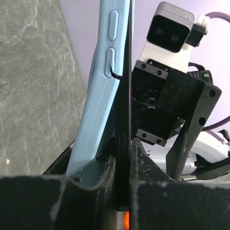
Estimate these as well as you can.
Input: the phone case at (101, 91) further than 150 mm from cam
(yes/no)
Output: no
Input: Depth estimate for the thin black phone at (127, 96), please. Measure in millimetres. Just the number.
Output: 102
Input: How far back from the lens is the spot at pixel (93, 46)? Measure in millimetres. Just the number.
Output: 746
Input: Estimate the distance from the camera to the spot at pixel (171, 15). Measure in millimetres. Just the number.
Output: 203
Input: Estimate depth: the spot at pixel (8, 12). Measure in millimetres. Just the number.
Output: 462
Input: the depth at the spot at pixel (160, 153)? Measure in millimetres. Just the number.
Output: 507
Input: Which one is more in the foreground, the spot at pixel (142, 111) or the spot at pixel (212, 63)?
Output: spot at pixel (142, 111)
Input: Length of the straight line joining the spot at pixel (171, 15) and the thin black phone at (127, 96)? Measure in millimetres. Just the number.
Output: 145
